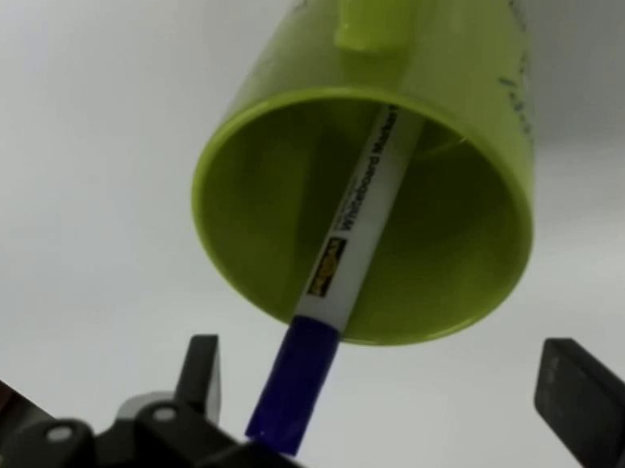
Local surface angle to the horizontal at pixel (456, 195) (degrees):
89°
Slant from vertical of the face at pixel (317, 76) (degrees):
2°
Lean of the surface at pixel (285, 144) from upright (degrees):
3°
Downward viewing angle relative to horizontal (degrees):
45°
